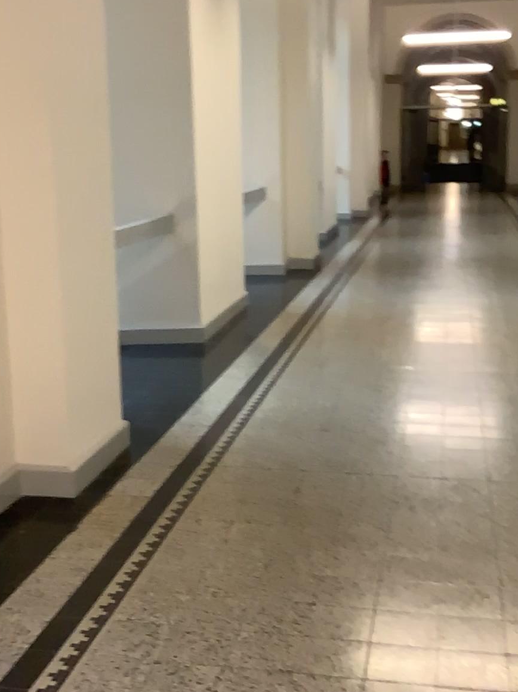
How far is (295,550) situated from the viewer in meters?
3.53

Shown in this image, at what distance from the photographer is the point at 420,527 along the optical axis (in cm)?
370

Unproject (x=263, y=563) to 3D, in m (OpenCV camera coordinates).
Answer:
(0.02, 0.77, 3.43)

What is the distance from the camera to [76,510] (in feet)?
13.0

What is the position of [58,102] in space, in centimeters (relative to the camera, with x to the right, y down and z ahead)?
(-82, -99, 387)

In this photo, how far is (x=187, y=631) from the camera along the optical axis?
299 cm

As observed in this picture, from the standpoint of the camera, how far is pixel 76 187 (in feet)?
13.5

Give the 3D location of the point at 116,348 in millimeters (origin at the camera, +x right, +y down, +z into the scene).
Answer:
(-702, 13, 4719)

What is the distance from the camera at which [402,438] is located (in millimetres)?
4698

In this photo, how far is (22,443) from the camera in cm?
406

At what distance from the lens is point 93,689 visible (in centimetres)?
269

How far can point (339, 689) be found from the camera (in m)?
2.66
